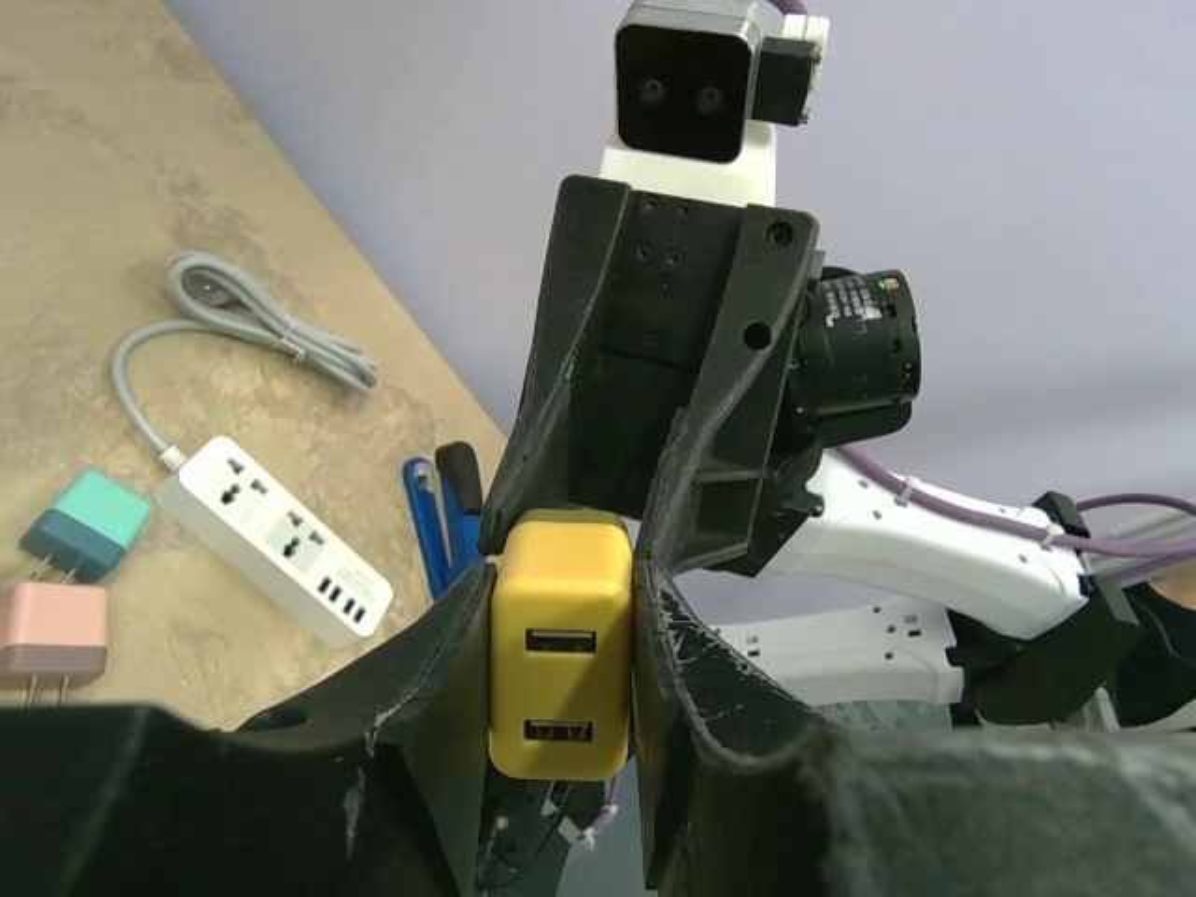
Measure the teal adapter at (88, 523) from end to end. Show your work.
True span ≈ 5.1 cm
Opposite edges: (59, 568), (116, 483)
Span in the image = √((116 − 59)² + (568 − 483)²) = 102 px
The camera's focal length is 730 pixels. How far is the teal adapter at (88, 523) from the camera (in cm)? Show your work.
Distance = focal length × true span ÷ span in the image = 730 × 5.1 ÷ 102 = 36.5 cm
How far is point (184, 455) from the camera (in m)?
0.462
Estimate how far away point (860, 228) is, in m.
0.627
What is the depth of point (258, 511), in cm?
45.5
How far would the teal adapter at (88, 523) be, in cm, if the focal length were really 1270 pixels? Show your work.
Distance = focal length × true span ÷ span in the image = 1270 × 5.1 ÷ 102 = 63.5 cm
